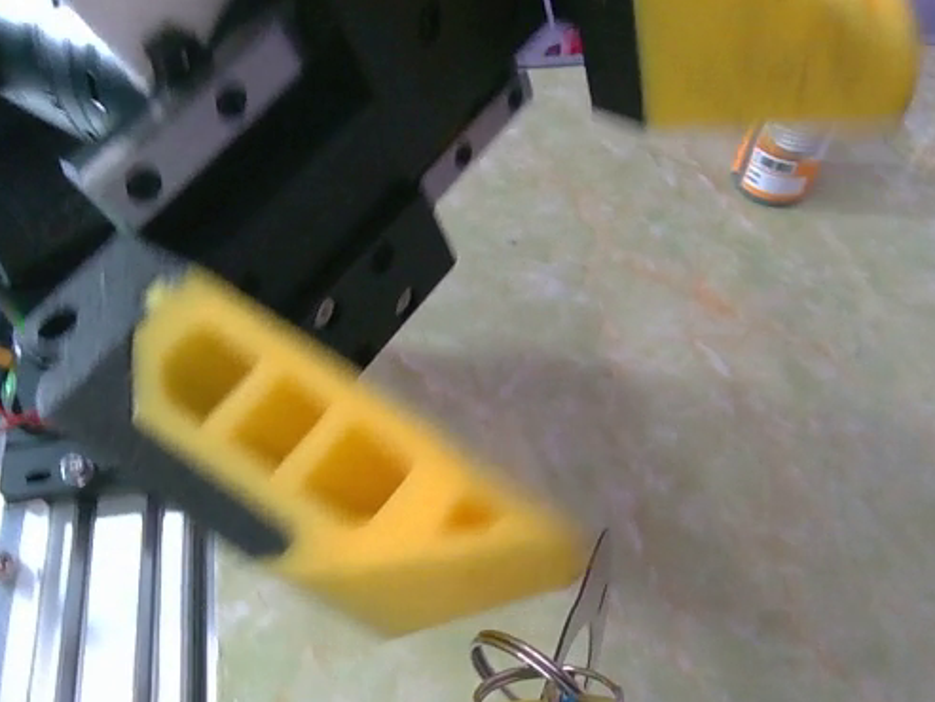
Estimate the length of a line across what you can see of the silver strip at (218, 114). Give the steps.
Real span ≈ 4.2 cm
Edge pixels: (94, 201), (298, 59)
Span in pixels = √((298 - 94)² + (201 - 59)²) = 249 px
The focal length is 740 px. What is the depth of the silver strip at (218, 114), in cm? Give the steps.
Depth = focal length · real span / span in pixels = 740 · 4.2 / 249 = 12.5 cm
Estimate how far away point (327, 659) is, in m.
0.31
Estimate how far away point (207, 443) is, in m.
0.09
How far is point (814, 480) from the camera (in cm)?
37.9
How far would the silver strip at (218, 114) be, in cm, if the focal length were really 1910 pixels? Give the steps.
Depth = focal length · real span / span in pixels = 1910 · 4.2 / 249 = 32.2 cm
